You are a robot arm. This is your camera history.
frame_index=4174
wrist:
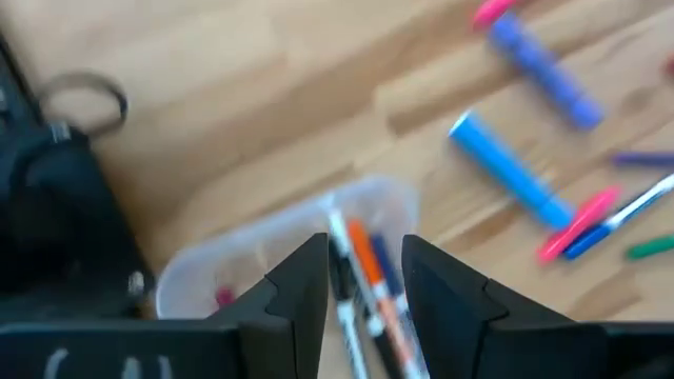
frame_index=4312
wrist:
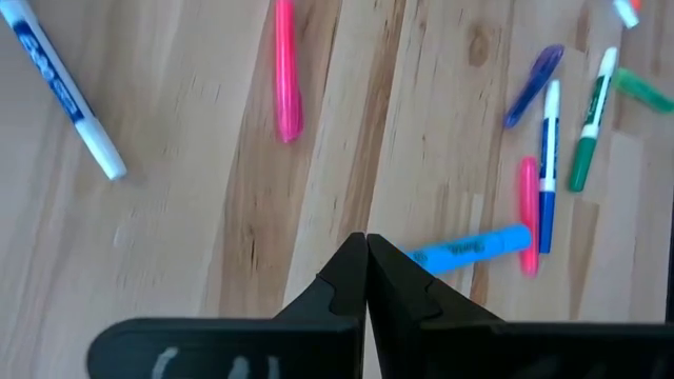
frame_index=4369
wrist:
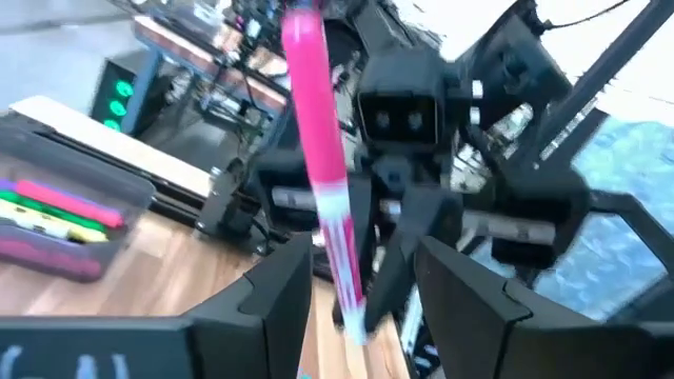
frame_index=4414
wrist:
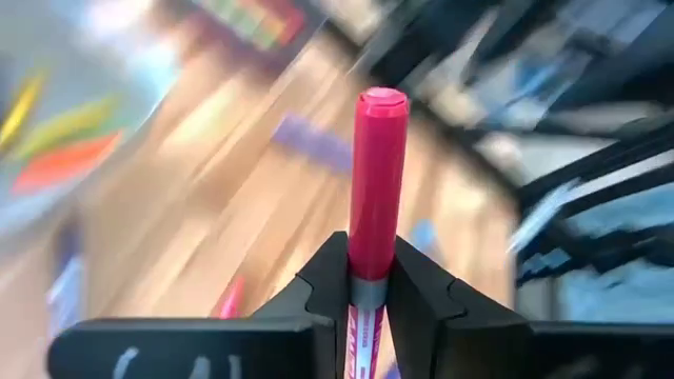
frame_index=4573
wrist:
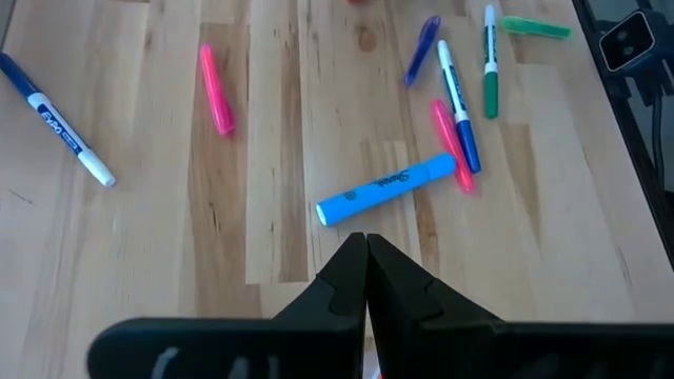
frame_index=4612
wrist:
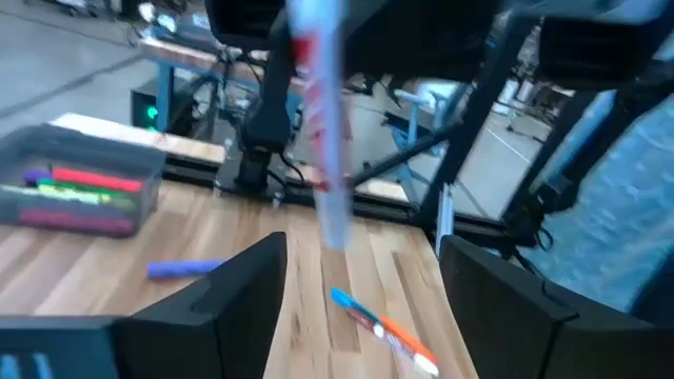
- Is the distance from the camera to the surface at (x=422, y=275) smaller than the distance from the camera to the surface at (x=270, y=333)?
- No.
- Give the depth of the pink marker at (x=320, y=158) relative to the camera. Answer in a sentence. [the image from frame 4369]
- It's roughly 11.2 centimetres from the lens.
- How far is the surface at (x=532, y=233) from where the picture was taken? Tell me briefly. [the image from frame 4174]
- 27.7 centimetres.
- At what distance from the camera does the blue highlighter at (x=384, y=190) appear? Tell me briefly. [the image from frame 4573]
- About 26.3 centimetres from the camera.
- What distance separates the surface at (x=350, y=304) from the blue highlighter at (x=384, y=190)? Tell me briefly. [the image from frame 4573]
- Around 20.4 centimetres, point to point.
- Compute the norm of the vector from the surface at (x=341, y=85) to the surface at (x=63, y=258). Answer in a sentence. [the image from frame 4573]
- They're about 24.5 centimetres apart.
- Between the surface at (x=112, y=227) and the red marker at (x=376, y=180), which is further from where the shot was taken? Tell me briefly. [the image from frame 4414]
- The surface at (x=112, y=227), by depth.
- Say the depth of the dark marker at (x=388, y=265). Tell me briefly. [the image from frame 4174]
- 24.7 centimetres.
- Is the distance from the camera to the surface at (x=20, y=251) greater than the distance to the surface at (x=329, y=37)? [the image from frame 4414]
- No.
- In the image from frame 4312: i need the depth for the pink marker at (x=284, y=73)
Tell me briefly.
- Approximately 19.5 centimetres.
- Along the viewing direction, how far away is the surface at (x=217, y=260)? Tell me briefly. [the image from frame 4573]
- 24.0 centimetres or so.
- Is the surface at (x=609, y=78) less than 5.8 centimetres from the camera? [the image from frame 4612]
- No.
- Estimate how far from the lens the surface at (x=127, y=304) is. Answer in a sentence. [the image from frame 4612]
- Its depth is about 38.4 centimetres.
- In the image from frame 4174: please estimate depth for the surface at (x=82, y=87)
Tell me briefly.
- Close to 23.6 centimetres.
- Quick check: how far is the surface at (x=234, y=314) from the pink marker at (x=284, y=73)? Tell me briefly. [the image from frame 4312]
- Somewhere around 13.8 centimetres.
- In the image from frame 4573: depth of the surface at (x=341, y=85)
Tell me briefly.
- About 30.3 centimetres from the camera.
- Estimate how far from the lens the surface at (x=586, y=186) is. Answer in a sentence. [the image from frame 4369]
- The surface at (x=586, y=186) sits about 16.5 centimetres away.
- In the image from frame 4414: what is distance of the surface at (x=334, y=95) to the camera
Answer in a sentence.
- The depth is 52.9 centimetres.
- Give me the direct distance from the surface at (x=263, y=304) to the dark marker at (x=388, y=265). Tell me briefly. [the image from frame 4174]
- Around 19.5 centimetres, point to point.
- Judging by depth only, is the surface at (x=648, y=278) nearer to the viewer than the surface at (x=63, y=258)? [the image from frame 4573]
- No.
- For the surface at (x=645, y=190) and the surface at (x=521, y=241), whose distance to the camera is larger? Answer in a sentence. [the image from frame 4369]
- The surface at (x=645, y=190) is more distant.
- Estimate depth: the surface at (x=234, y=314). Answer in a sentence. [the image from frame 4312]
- The surface at (x=234, y=314) sits about 18.6 centimetres away.
